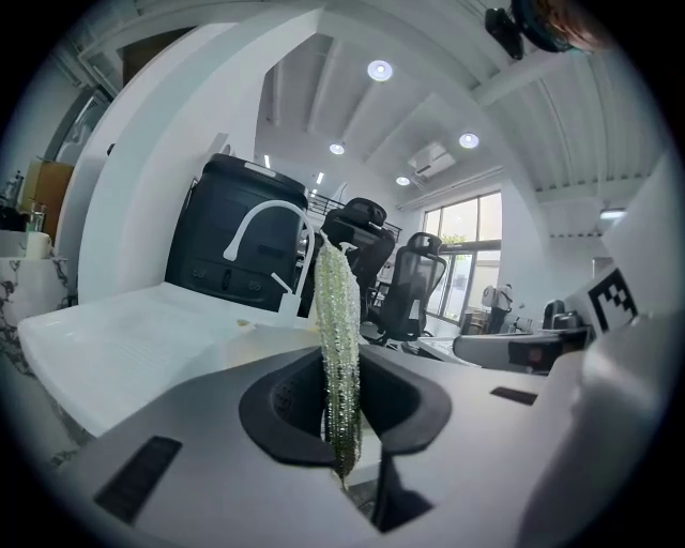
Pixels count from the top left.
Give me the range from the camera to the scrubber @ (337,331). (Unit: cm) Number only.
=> 8
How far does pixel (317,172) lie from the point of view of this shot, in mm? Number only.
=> 5123
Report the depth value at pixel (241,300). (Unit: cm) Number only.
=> 59
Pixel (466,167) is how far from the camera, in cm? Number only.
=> 373
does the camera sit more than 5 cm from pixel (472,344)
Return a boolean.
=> True
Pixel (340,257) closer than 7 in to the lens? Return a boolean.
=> True
